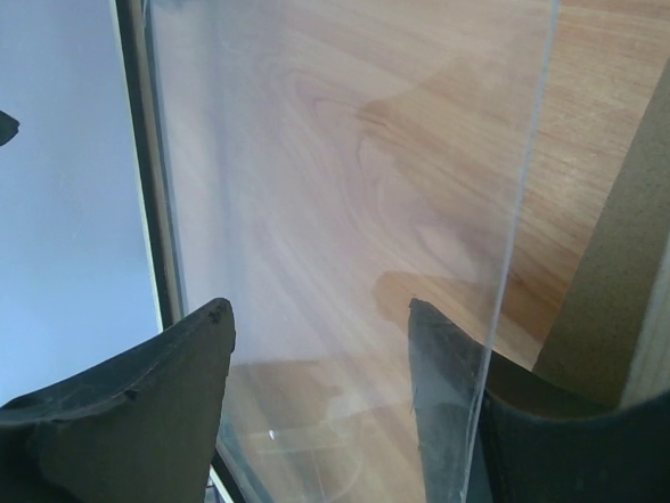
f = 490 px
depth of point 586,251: 11.0 centimetres
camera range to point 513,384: 8.0 centimetres
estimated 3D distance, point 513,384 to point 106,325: 85.4 centimetres
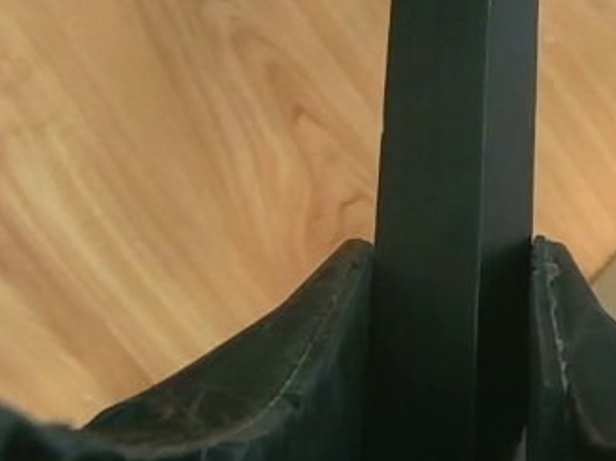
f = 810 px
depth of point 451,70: 13.3 centimetres
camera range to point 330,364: 9.7 centimetres
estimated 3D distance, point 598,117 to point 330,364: 31.5 centimetres
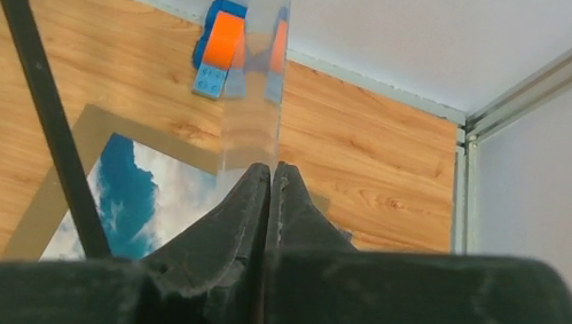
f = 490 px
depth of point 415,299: 3.3 centimetres
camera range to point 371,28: 61.2 centimetres
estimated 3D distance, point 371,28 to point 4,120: 43.9 centimetres
